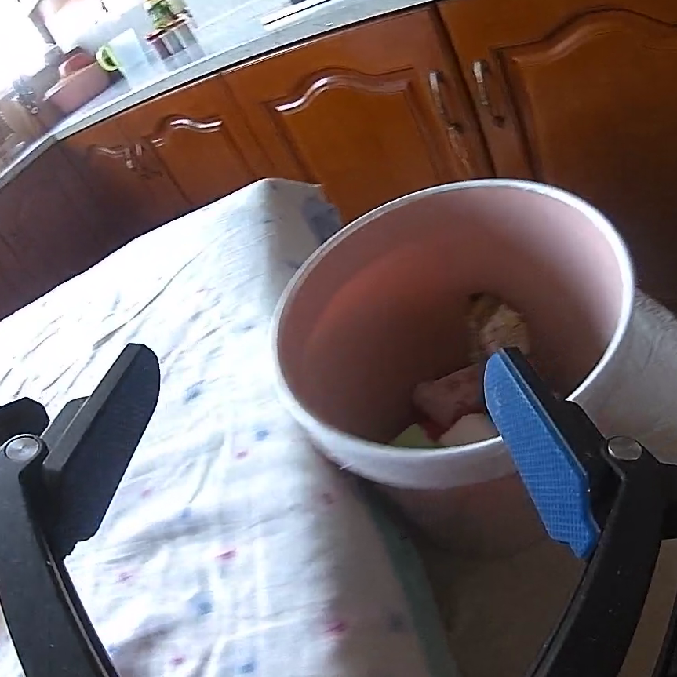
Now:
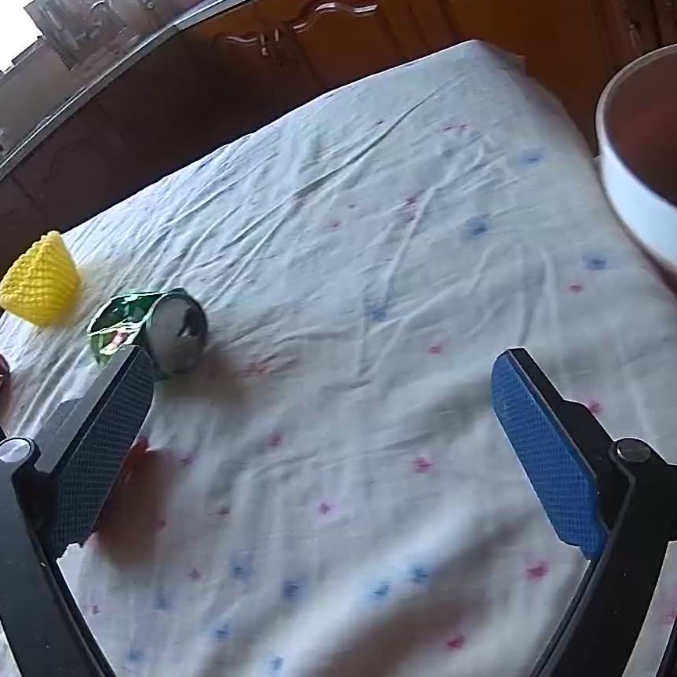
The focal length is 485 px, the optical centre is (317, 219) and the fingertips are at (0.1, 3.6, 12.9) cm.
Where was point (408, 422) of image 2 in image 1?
[120, 546]
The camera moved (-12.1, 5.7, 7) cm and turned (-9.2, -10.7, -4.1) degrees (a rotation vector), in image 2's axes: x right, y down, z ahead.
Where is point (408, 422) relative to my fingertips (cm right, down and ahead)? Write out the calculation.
In image 1: (120, 546)
Lens distortion: too large to triangulate
Depth by eye ≈ 19.4 cm
Right of the camera ≈ 3.9 cm
Down from the camera ≈ 8.8 cm
Offset = (right, down, depth) - fingertips = (3.9, 8.8, 19.4) - (0.1, 3.6, 12.9) = (3.8, 5.2, 6.5) cm
Would closing now pinch that exact spot? no
